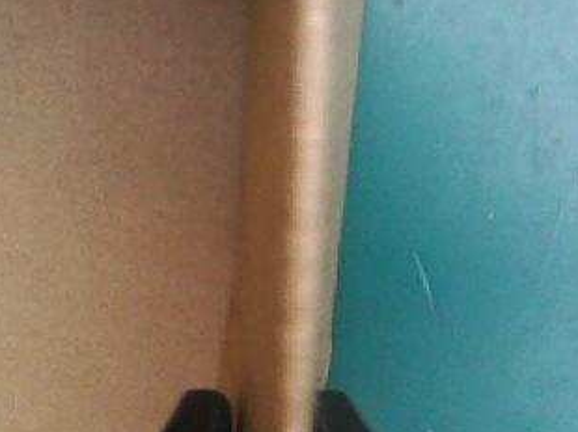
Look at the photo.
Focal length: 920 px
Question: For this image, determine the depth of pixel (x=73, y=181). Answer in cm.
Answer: 16.9 centimetres

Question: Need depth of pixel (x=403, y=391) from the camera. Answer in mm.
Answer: 187 millimetres

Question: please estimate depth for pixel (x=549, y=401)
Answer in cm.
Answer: 18.4 centimetres

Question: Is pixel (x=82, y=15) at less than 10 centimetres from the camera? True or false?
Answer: false

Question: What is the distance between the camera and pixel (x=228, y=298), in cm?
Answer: 17.3 centimetres

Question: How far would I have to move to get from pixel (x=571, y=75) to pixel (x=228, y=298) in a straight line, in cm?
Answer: 7.6 centimetres

